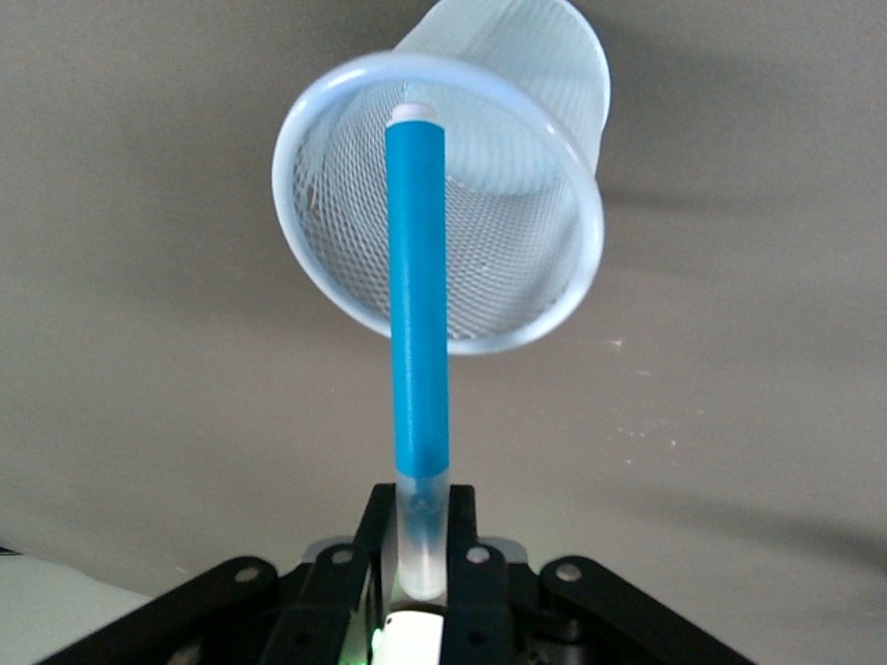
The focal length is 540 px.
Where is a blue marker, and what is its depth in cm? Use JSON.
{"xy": [413, 137], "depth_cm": 11.7}
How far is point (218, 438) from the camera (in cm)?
45.3
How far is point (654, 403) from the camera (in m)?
0.30
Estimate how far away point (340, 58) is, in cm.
21.7
